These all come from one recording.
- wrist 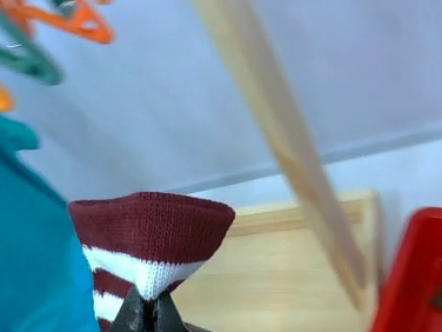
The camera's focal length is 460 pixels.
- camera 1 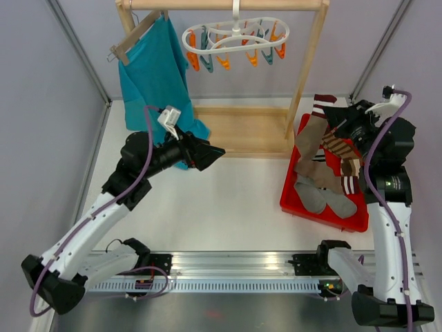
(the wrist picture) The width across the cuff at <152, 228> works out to 1.9cm.
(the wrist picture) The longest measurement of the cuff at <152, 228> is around 5.1cm.
